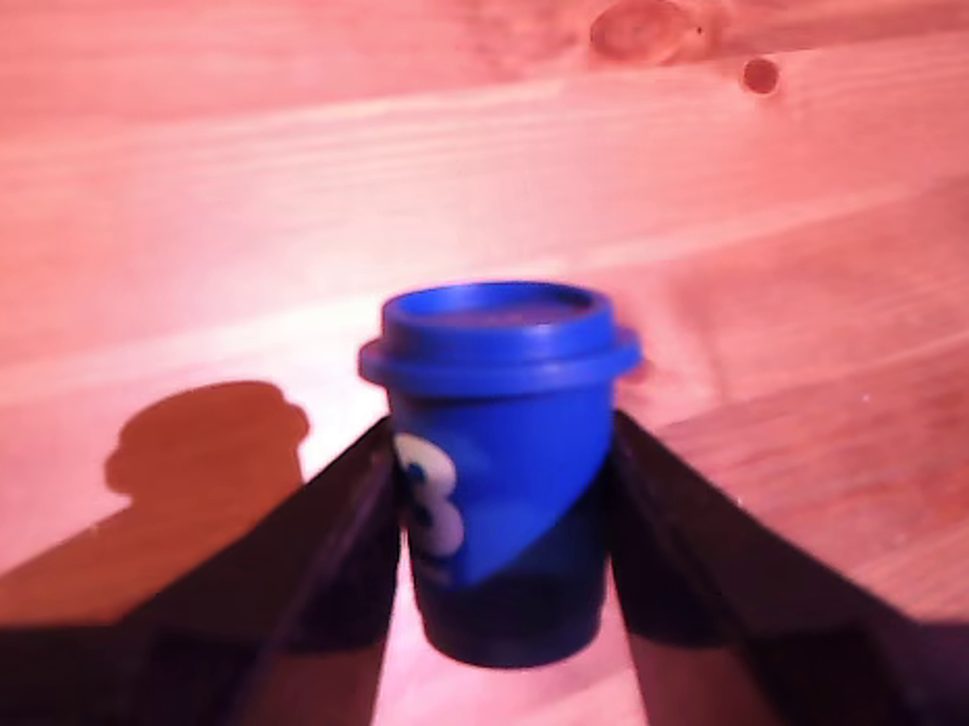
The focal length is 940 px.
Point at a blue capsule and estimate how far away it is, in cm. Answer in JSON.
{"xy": [495, 458], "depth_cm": 10.6}
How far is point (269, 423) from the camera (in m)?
0.194
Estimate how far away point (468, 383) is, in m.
0.101
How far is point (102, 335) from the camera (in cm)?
18.7
